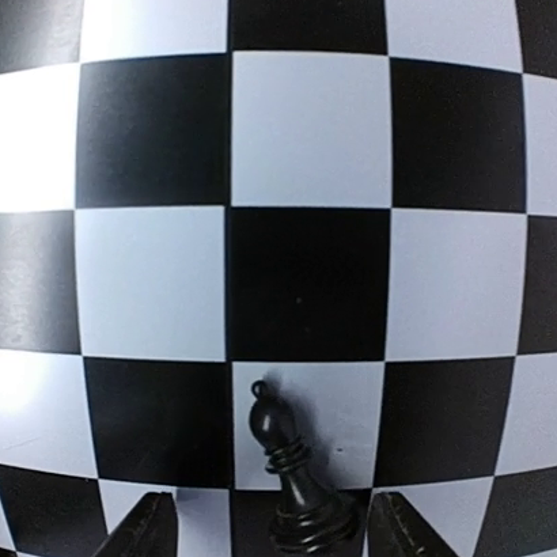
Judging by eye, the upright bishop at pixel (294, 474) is 90 mm from the camera.
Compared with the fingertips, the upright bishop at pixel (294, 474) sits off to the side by 4 mm to the right.
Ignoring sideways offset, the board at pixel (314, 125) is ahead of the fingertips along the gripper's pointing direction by 29 mm.
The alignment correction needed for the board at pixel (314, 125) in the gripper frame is 8 mm to the right and 78 mm up.
